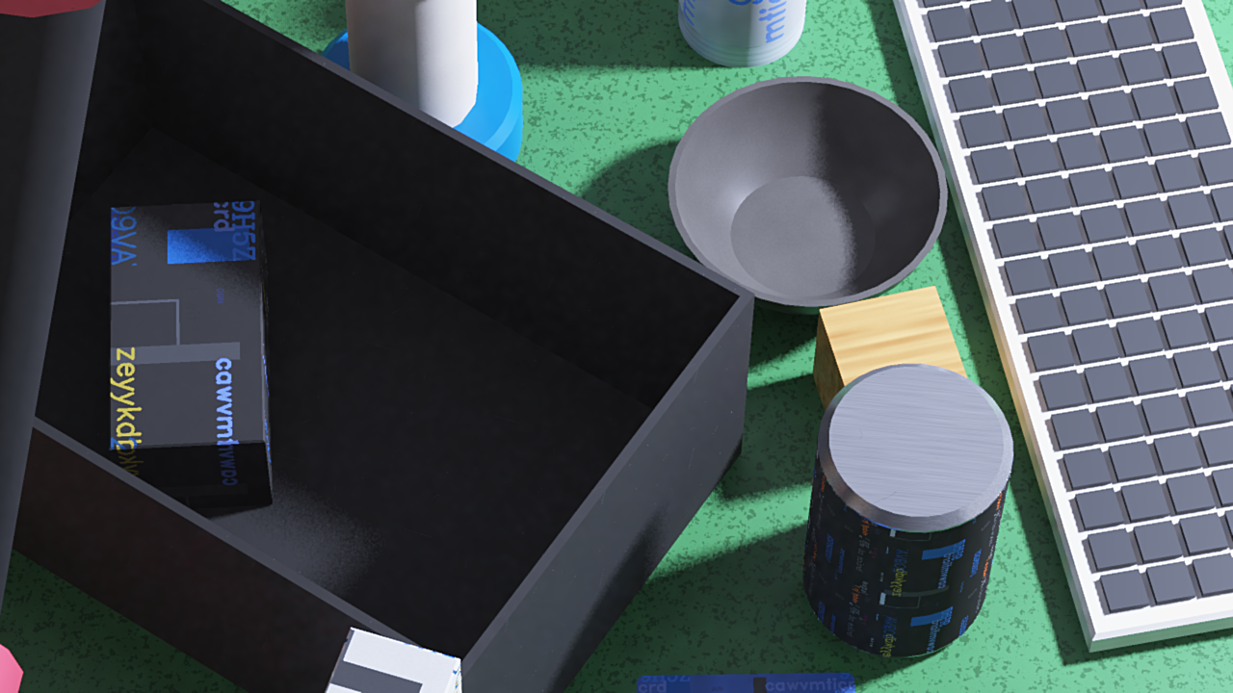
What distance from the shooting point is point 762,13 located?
1.669m

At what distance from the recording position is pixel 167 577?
149.4cm

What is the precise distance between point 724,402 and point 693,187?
137mm

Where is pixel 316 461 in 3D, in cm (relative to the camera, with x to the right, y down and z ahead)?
(-12.2, 4.7, 158.9)

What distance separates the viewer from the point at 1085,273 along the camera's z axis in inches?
64.04

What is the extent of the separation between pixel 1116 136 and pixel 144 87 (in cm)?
41.3

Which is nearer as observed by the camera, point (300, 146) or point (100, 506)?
point (100, 506)

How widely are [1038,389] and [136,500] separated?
383 mm

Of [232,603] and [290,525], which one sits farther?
[290,525]

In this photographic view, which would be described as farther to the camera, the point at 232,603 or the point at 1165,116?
the point at 1165,116

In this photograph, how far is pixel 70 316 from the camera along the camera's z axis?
1624 millimetres

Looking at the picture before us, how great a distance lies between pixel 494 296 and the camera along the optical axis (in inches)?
63.42

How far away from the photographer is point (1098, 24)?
1.696 metres

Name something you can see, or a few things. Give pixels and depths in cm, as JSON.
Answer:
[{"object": "box", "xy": [191, 351], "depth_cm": 155.5}, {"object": "bowl", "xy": [807, 192], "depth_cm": 166.2}]

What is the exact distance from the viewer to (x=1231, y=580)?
1550mm

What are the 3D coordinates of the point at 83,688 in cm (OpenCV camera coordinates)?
(-20.9, 13.5, 153.5)

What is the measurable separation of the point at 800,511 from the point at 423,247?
191 millimetres

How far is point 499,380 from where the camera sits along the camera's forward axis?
1.611 meters
